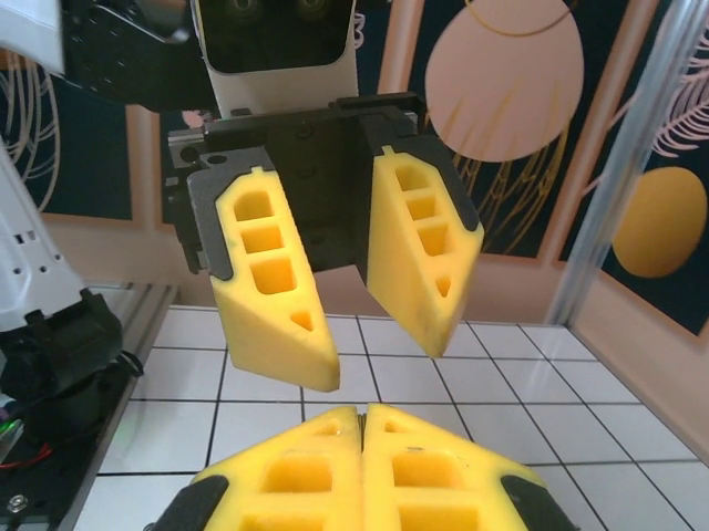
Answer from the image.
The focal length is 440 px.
Compute the depth of the spot at (x=51, y=19) in camera coordinates. Roughly is fine.
about 0.23 metres
What is the distance between the spot at (x=86, y=316) and the spot at (x=556, y=252), measured point to point? Roughly is fine.
about 0.76 metres
distance the spot at (x=283, y=350) and the spot at (x=101, y=47)
Roughly is fine.
about 0.20 metres
What's the depth of the spot at (x=657, y=241) in this frame? Roughly is fine.
about 0.69 metres
How distant is the spot at (x=244, y=297) from the spot at (x=51, y=19)? Roughly is fine.
about 0.22 metres
